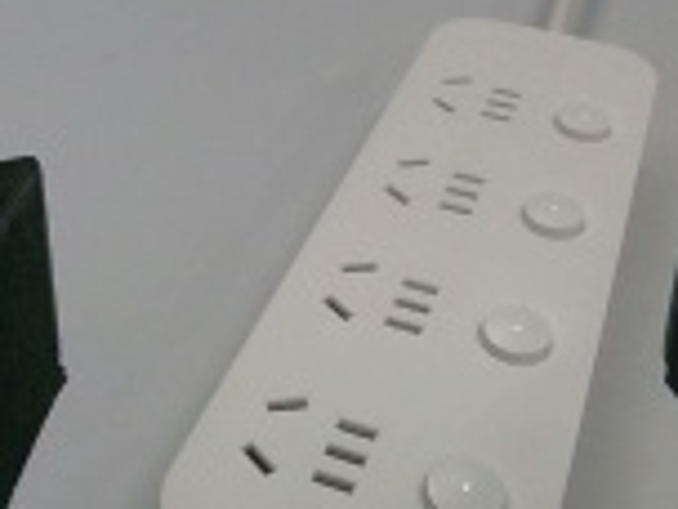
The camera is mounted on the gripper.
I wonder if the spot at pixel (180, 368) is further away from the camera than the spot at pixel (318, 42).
No

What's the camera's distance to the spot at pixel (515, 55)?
288 mm

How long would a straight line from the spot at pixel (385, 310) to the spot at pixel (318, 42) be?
171 mm

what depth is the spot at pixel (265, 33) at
355 mm

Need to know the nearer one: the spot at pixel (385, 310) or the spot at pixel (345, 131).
The spot at pixel (385, 310)

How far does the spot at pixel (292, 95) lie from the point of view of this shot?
324 mm

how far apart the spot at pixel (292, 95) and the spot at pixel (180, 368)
124 mm

